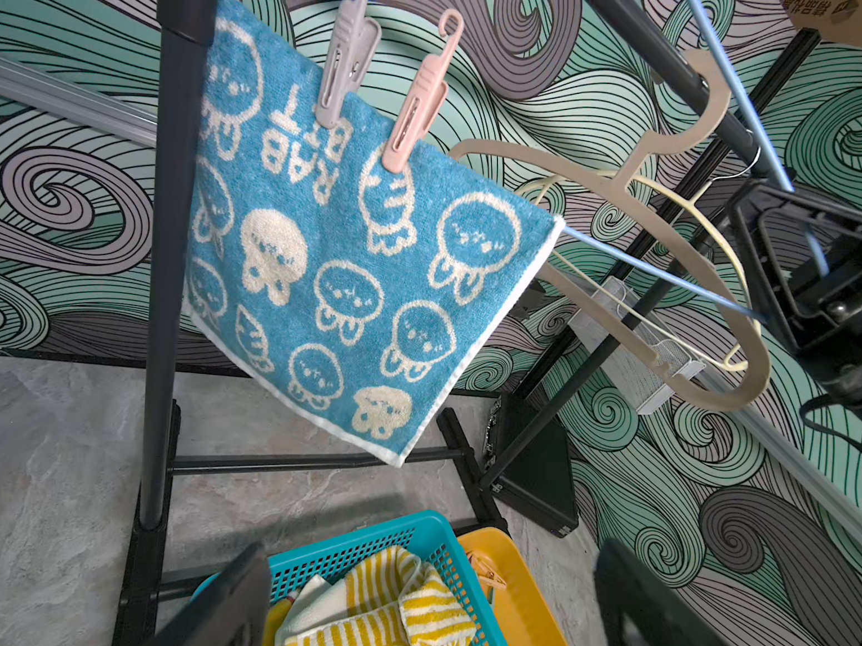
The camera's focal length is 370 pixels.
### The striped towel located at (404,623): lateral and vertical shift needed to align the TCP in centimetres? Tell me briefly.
Jog 3.2 cm left and 36.9 cm down.

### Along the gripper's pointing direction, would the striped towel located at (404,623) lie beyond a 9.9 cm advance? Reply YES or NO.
YES

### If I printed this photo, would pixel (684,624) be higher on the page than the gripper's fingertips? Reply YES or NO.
NO.

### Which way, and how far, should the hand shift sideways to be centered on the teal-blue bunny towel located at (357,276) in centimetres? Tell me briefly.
Something like 5.8 cm left.

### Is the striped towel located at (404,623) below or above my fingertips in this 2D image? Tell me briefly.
In the 2D image, the striped towel located at (404,623) is below the fingertips.

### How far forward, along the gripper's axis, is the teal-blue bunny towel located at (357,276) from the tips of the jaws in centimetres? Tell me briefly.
Around 21.4 cm to go.

